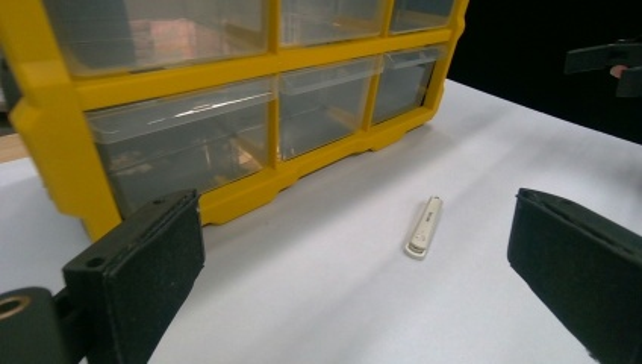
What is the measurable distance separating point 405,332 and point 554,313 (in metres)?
0.14

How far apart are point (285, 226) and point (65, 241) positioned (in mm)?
158

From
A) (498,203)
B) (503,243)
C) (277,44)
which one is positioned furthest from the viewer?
(498,203)

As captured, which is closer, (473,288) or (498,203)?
(473,288)

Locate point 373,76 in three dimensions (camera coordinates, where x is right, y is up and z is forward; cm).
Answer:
(5.0, 10.2, 31.8)

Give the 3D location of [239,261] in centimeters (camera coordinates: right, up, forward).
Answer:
(-5.8, -5.6, 23.4)

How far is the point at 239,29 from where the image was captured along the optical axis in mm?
200

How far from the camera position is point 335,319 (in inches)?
8.11

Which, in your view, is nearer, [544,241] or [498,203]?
[544,241]

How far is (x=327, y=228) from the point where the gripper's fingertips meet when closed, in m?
0.16

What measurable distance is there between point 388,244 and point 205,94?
17.2cm

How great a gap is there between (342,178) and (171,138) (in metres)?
0.17

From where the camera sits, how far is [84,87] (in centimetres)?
15.2

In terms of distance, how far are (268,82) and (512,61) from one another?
0.81m

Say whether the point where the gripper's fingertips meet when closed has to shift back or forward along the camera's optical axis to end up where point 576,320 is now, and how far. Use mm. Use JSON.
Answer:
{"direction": "back", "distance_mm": 41}

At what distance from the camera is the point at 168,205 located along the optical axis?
0.269ft

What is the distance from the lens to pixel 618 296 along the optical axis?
2.49 inches

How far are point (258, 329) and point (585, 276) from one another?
6.73 inches

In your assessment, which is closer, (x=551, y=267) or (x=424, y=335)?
(x=551, y=267)

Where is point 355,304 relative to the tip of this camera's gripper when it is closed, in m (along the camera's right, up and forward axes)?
(0.013, -0.073, 0.102)

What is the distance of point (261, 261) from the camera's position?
236 millimetres

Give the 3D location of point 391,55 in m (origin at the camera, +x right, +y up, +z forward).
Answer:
(0.066, 0.120, 0.311)

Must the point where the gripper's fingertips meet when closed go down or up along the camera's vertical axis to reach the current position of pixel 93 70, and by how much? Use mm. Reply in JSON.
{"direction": "up", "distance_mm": 61}

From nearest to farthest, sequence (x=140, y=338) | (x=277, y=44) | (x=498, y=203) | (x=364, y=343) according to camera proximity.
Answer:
1. (x=140, y=338)
2. (x=364, y=343)
3. (x=277, y=44)
4. (x=498, y=203)

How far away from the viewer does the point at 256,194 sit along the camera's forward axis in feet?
0.87

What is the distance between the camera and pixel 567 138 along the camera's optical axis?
0.45m

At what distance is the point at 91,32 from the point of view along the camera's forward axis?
0.492 feet
